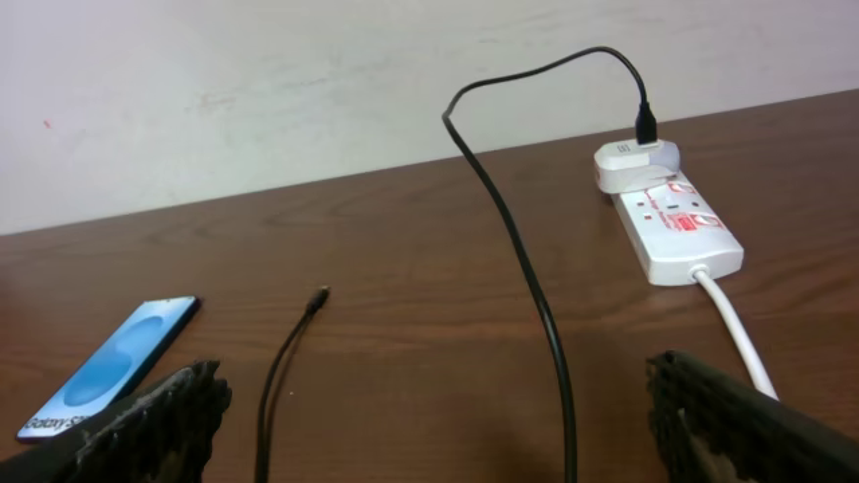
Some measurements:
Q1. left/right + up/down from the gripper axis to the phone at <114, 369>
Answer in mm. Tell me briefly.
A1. It's 272 mm left and 188 mm down.

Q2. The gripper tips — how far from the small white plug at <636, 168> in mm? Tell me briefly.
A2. 353 mm away.

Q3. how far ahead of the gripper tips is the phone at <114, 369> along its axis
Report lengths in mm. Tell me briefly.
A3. Estimated 221 mm.

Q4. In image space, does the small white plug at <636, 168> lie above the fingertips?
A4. Yes.

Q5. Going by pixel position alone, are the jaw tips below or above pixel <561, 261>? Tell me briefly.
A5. In the photo, the jaw tips are below pixel <561, 261>.

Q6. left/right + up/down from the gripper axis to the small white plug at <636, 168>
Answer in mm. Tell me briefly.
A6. It's 183 mm right and 30 mm down.

